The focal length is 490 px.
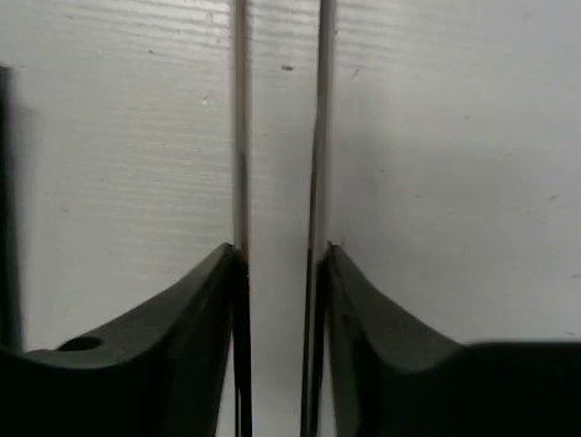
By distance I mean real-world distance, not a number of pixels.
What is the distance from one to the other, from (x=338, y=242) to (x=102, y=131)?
10.6 cm

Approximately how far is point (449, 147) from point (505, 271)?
59 millimetres

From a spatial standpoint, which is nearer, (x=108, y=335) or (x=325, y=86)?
(x=108, y=335)

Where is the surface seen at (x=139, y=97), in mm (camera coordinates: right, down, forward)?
(-59, -48, 193)

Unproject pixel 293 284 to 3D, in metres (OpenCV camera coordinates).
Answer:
(0.001, 0.028, 0.211)

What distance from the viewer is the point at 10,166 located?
0.202m

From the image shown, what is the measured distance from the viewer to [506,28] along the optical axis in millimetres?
180

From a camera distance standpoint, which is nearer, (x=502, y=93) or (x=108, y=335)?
(x=108, y=335)

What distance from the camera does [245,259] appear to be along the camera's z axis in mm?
206

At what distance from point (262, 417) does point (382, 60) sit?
0.539 ft

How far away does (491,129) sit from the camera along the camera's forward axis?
191 mm

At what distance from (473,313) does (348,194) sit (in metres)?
0.076

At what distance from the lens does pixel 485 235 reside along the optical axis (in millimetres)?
202

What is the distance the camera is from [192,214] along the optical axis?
0.671 feet

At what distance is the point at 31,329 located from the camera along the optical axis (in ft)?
0.727

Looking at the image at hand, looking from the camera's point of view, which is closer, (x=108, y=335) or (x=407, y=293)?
(x=108, y=335)

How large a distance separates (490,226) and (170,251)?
5.27 inches

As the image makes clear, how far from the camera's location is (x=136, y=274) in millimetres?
212

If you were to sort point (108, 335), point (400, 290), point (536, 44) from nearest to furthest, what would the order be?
point (108, 335)
point (536, 44)
point (400, 290)

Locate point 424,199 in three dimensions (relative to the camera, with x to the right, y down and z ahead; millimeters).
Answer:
(55, -8, 199)

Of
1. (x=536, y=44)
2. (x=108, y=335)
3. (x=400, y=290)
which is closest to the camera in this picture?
(x=108, y=335)

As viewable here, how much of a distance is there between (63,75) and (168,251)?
0.081 m

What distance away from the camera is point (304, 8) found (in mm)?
181
